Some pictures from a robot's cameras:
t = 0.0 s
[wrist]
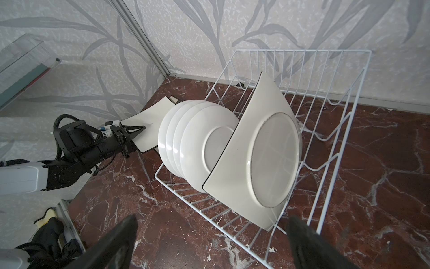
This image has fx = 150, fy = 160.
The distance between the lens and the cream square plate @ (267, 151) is twenty-five centimetres.
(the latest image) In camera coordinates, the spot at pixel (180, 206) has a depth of forty-four centimetres.
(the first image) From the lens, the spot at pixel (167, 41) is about sixty-six centimetres away.
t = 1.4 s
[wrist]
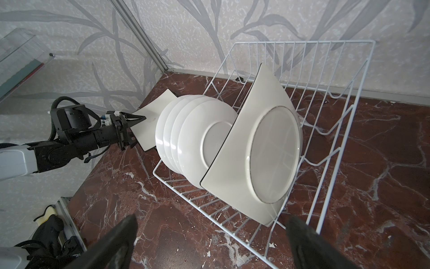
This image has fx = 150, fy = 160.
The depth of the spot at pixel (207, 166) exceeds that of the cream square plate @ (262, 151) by nine centimetres.
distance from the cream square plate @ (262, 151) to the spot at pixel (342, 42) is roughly thirty-four centimetres
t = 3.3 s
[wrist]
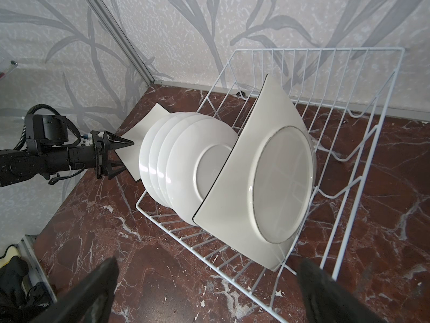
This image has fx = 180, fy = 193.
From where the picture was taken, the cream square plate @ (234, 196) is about twenty-one centimetres away.
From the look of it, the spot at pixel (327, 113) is forty-five centimetres from the camera.
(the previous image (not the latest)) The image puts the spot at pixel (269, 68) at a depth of fifty centimetres.
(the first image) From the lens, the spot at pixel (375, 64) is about thirty-five centimetres away.
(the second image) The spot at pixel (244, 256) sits thirty-two centimetres from the camera.
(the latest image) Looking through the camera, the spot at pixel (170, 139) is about thirty-two centimetres away.
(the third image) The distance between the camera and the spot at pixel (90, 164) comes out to forty-five centimetres.
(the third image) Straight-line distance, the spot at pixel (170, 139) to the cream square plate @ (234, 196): seventeen centimetres.
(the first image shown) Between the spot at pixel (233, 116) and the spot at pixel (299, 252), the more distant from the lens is the spot at pixel (233, 116).
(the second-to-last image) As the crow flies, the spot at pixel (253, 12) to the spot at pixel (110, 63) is sixty centimetres.
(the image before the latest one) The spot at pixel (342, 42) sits thirty-five centimetres from the camera.
